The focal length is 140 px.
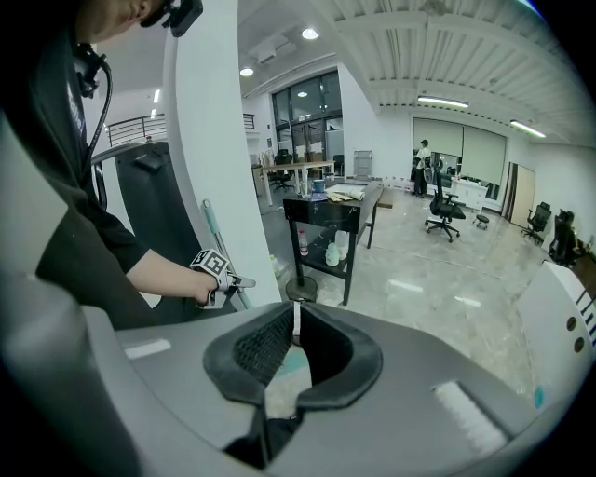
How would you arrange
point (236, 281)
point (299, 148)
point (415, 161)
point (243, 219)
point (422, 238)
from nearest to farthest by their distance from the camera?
point (236, 281) < point (243, 219) < point (422, 238) < point (415, 161) < point (299, 148)

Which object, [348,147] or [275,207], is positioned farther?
[348,147]

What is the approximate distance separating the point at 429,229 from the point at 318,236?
6.979 feet

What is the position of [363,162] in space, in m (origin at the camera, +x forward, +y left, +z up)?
(4.485, -2.308, 2.537)

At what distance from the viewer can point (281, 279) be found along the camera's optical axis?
1.21 meters

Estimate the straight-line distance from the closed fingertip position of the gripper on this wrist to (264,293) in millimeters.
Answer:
617

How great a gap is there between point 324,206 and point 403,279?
3.969ft

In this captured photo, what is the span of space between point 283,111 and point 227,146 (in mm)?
7588

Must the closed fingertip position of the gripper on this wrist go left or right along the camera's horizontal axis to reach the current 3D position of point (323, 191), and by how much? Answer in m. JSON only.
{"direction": "right", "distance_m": 0.166}

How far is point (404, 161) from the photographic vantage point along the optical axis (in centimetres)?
370.6

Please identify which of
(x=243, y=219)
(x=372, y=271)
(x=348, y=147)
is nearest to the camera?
(x=243, y=219)

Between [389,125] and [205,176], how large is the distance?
5595 mm

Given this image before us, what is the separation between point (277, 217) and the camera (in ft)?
7.51

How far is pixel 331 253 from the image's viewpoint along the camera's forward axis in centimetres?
98.0

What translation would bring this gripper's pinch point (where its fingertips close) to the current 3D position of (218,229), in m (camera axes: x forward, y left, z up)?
(0.276, 0.232, 0.064)

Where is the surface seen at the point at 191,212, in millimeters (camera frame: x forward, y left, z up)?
(433, 390, 73)

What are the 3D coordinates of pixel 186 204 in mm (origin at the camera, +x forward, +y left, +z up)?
(437, 419, 107)

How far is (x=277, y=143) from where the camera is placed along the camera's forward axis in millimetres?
6368

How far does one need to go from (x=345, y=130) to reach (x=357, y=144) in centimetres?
67.4

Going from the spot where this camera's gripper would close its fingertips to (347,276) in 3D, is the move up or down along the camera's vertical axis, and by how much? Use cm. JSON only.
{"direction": "down", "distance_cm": 24.0}

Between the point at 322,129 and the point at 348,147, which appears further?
the point at 322,129

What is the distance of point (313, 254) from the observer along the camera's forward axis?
117.2 centimetres

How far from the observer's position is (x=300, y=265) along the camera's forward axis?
117.2 centimetres

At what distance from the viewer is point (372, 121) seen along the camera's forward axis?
3686mm

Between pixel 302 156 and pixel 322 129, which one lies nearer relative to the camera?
pixel 322 129

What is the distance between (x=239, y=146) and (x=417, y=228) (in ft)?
9.23

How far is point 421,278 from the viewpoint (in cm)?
116.9
